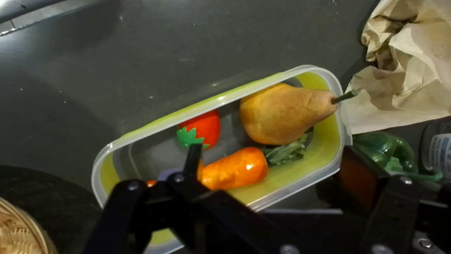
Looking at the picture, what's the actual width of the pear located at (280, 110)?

approx. 4.8 cm

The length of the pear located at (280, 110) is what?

approx. 8.8 cm

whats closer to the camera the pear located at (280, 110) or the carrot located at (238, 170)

the pear

